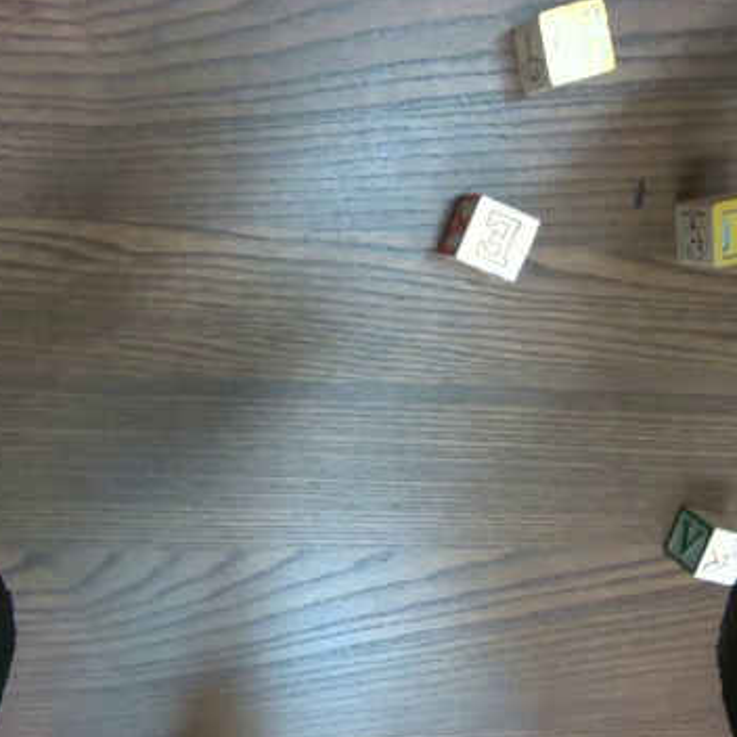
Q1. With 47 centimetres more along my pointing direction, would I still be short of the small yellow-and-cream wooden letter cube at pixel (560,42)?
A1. No.

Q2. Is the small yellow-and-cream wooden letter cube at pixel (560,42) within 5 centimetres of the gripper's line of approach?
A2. No.

